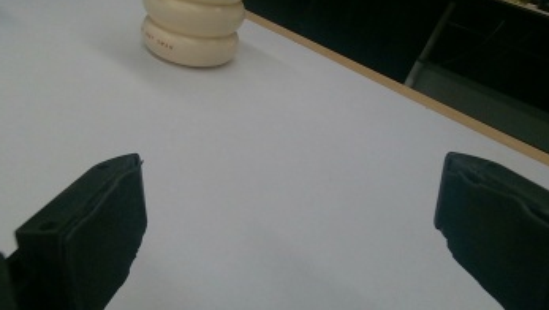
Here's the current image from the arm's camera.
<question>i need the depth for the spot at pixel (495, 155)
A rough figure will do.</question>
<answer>0.37 metres</answer>
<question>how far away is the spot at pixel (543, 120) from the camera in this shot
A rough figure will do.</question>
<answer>1.48 metres</answer>
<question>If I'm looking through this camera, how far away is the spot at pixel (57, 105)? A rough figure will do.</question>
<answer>0.24 metres</answer>
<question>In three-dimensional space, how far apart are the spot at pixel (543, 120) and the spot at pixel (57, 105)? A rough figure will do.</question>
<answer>1.78 metres</answer>
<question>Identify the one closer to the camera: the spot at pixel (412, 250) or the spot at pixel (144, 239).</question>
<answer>The spot at pixel (144, 239)</answer>
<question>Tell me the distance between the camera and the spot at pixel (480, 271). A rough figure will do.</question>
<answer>0.08 metres</answer>
